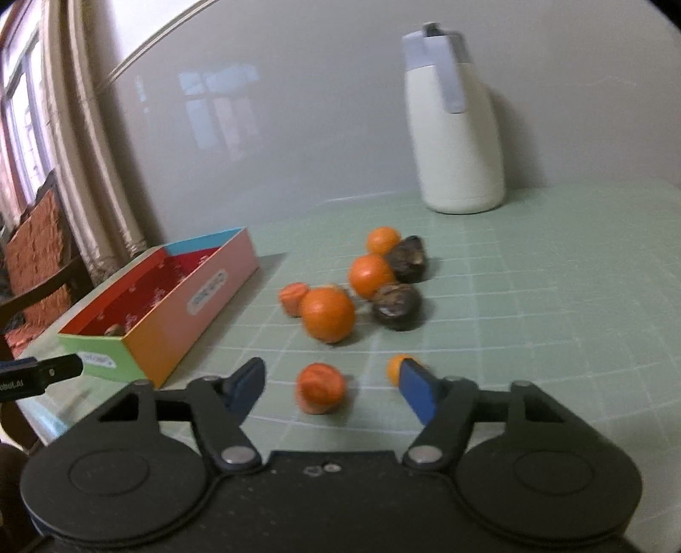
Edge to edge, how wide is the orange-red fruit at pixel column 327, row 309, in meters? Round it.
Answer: 0.04 meters
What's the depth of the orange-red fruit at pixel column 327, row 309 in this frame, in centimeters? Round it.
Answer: 22 centimeters
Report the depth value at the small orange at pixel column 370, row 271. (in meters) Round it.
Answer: 0.26 meters
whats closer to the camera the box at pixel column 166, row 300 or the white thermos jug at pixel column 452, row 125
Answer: the box
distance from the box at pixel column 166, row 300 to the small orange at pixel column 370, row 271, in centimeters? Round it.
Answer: 18 centimeters
